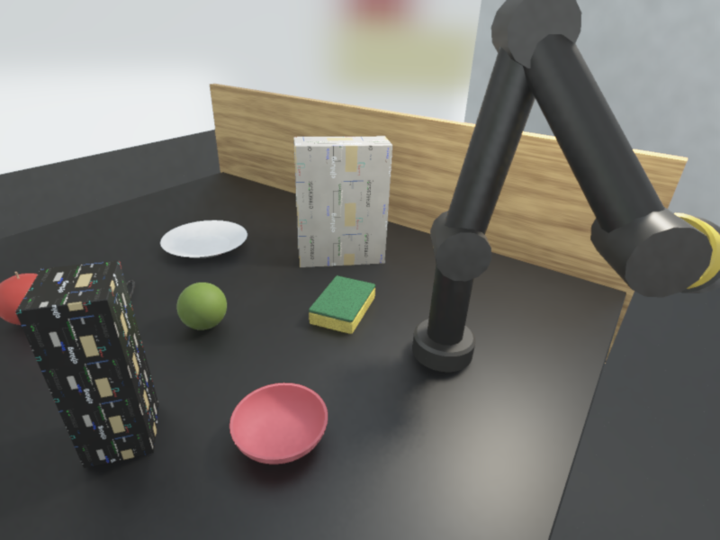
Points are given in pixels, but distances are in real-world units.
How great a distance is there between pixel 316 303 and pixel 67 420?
13.72 inches

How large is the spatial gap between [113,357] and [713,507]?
186.6cm

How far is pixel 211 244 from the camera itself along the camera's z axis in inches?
35.29

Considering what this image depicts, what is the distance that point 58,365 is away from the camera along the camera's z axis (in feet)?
1.296

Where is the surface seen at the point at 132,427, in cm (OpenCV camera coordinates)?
(-23.2, 16.1, 45.3)

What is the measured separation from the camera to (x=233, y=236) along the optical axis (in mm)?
919

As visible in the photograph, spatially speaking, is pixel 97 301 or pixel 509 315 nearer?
pixel 97 301

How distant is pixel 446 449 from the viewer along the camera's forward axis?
19.46 inches

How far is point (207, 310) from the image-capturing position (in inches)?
24.69

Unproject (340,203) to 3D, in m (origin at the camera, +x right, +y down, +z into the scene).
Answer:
(-0.034, -0.117, 0.782)

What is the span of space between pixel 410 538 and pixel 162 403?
0.326 meters

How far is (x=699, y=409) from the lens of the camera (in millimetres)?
1816

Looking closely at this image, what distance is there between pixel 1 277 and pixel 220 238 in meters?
0.376

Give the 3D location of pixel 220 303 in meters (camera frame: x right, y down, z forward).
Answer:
(-0.202, 0.049, 0.643)

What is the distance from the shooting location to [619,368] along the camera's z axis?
2.018 m

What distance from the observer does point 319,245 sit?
81.7cm

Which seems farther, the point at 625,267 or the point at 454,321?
the point at 454,321

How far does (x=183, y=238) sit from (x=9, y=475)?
1.749ft

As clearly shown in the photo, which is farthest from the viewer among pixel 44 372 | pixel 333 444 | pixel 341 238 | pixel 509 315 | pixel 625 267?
pixel 341 238

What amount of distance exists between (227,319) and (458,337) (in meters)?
0.351

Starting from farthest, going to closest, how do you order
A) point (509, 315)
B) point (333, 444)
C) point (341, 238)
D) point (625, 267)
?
point (341, 238) > point (509, 315) > point (333, 444) > point (625, 267)

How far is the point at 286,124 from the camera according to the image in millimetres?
1095

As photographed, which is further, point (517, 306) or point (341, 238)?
point (341, 238)
